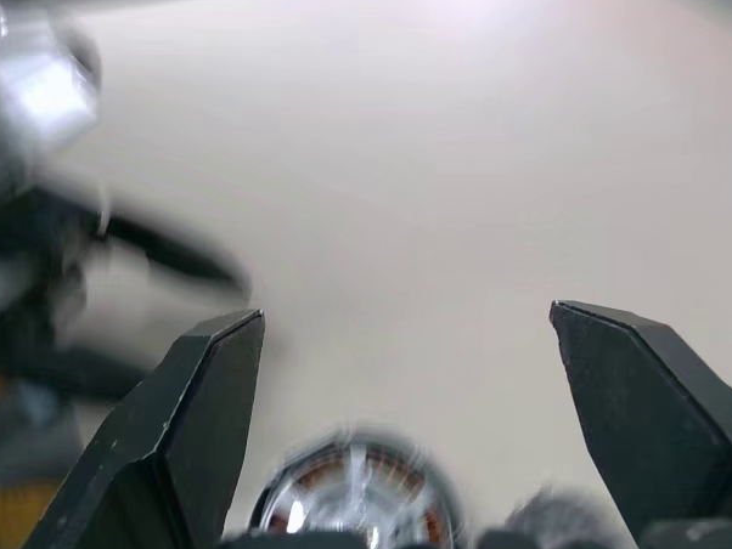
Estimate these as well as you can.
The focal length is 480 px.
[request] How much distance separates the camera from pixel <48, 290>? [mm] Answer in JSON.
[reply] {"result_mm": 180}
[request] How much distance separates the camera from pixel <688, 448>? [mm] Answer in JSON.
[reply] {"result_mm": 66}
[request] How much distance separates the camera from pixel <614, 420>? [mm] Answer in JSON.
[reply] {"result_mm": 82}
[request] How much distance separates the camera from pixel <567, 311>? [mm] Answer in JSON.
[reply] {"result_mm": 101}
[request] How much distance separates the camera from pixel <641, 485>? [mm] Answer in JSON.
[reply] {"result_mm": 74}
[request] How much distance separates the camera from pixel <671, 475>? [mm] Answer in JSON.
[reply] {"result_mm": 69}
